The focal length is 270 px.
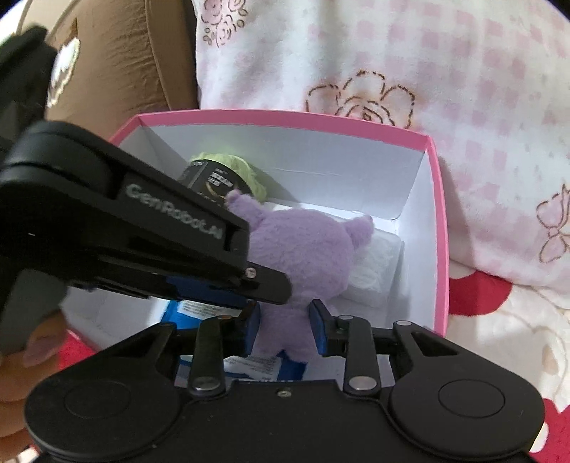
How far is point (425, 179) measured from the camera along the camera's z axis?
0.554 feet

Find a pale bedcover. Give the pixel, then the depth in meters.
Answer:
(445, 71), 0.142 meters

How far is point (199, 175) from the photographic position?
20.4 centimetres

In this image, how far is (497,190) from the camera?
16.4cm

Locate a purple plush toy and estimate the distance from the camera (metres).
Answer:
(306, 246), 0.138 metres

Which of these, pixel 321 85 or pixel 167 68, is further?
pixel 167 68

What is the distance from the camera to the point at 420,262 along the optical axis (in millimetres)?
152

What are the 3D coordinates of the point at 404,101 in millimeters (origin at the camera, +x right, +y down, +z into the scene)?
(97, -117, 174)

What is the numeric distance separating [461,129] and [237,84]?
204 millimetres

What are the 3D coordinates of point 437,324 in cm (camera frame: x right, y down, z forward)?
(6.9, 3.5, 10.1)

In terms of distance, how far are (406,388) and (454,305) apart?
19.4 centimetres

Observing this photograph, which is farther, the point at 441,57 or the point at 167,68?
the point at 167,68

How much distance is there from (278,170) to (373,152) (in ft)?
0.301

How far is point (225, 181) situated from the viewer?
0.210 meters

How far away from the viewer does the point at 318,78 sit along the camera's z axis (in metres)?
0.185

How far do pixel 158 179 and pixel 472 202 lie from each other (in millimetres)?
228

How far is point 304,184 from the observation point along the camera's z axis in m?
0.248

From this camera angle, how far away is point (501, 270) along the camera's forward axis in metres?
0.192
